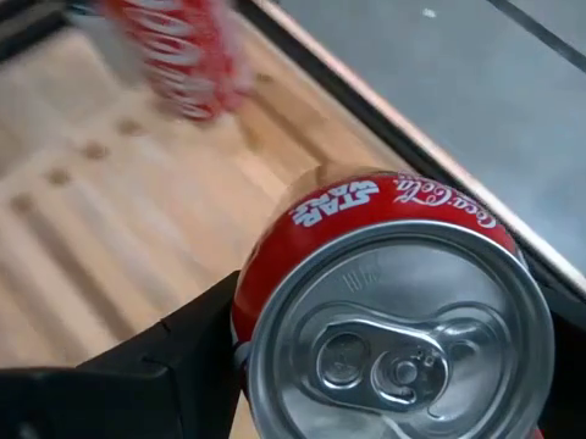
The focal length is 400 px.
From the camera, which is not to the right of the other, the red can located at (x=181, y=29) or the cola can located at (x=392, y=328)?
Answer: the red can
Suppose a depth sensor read the cola can located at (x=392, y=328) as exactly as far away as the red can located at (x=181, y=29), and the reading for the red can located at (x=181, y=29) was accurate. Was the reading for the cola can located at (x=392, y=328) too low or too high?
Answer: too high
If you rotated this photo by 180 degrees, would the cola can located at (x=392, y=328) be the higher of the two, compared with the red can located at (x=181, y=29)?
Answer: yes
If the red can located at (x=181, y=29) were mistakenly moved to exactly where the cola can located at (x=392, y=328) is, would it shift to the left or right?
Answer: right
If rows were numbered upward starting from the bottom edge, which of the red can located at (x=181, y=29) or the cola can located at (x=392, y=328) would be in a lower-numbered row?
Answer: the cola can
